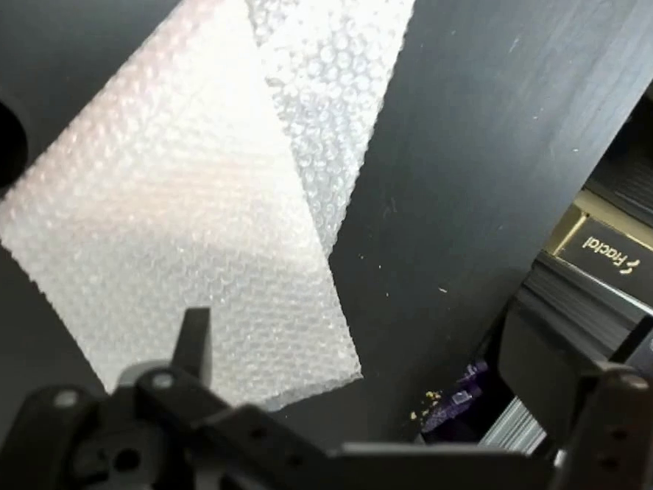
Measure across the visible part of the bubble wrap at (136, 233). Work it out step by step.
Actual size ≈ 21.6 cm
Opposite edges: (24, 269), (300, 181)
Size in the image = √((300 - 24)² + (269 - 181)²) = 290 px
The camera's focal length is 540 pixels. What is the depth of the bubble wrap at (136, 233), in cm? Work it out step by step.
Depth = focal length · actual size / size in the image = 540 · 21.6 / 290 = 40.2 cm
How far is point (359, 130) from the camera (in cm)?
39.1
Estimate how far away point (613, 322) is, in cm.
38.9
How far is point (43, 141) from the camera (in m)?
0.39
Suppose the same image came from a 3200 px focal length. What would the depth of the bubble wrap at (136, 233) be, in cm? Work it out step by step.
Depth = focal length · actual size / size in the image = 3200 · 21.6 / 290 = 238.3 cm
